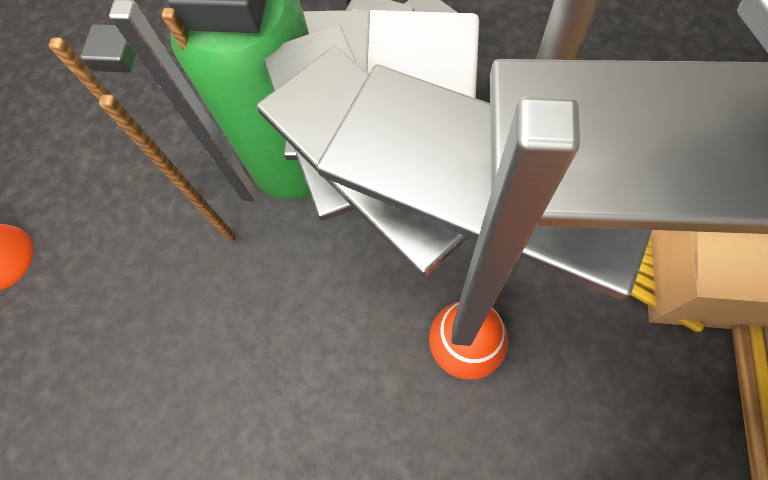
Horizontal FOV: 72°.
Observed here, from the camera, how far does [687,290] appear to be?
151.1 centimetres

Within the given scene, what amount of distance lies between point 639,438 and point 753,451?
0.994ft

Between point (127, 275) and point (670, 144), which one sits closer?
point (670, 144)

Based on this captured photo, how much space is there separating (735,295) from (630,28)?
4.156 ft

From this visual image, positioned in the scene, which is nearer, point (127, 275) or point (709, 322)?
point (709, 322)

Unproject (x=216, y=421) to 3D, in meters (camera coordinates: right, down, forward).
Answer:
(-0.546, 0.592, 1.729)

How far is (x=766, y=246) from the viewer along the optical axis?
145.9cm

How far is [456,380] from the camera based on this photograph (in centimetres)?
172.9

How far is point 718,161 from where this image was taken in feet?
1.98

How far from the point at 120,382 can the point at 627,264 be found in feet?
5.51

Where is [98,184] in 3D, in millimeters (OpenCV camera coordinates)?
(-1118, -217, 2074)

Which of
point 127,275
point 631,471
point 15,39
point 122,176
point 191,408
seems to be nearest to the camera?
point 631,471

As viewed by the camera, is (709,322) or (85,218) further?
(85,218)

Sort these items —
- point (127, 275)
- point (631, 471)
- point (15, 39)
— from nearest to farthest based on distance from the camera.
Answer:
1. point (631, 471)
2. point (127, 275)
3. point (15, 39)

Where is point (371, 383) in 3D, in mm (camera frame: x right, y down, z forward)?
(-41, 472, 1742)

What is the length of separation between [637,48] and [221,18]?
1.69 m

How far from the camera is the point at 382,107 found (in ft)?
2.82

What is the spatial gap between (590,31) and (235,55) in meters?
1.56

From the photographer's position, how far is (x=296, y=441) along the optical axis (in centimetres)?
169.2

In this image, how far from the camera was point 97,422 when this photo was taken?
68.91 inches

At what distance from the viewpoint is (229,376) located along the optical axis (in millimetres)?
1778

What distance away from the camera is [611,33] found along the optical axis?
218.3cm

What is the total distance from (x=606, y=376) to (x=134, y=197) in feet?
5.96
